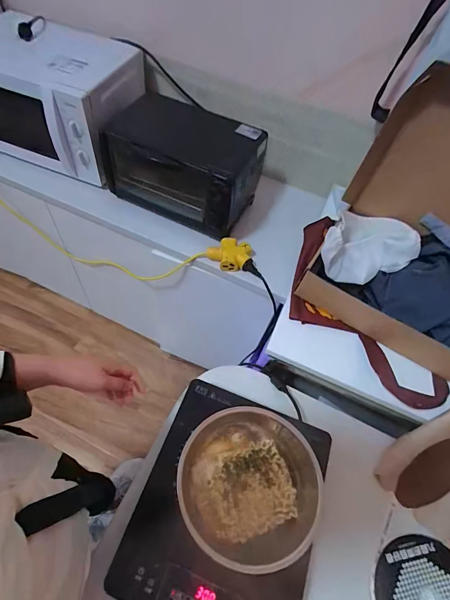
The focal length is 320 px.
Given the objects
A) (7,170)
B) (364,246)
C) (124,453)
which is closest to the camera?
(364,246)

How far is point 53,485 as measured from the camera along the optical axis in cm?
37.4

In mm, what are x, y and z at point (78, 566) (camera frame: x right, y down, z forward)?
(-190, 347, 373)

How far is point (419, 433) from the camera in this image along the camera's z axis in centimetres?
60.5

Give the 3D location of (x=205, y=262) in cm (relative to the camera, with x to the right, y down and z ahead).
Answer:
(-5.4, -9.3, 83.8)

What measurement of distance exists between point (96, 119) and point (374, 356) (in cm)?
81.1

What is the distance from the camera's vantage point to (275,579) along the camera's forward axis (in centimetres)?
44.4

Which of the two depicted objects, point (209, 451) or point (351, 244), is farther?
point (351, 244)

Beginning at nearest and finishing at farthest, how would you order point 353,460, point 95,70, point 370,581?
point 370,581, point 353,460, point 95,70

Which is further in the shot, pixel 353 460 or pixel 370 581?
pixel 353 460

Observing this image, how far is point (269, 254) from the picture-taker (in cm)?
110.9

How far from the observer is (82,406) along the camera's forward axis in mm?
1236

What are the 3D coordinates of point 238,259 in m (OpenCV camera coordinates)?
(0.029, -0.097, 0.805)

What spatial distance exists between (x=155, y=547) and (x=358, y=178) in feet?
2.588

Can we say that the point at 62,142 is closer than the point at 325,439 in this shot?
No

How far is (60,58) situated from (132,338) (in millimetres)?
995

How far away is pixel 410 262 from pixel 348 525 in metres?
0.525

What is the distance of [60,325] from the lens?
4.625 feet

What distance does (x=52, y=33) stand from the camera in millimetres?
816

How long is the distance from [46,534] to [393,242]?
2.502 feet

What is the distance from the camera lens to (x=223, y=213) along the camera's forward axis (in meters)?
0.799

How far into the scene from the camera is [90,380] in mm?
440

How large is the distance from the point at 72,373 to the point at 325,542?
0.518 m
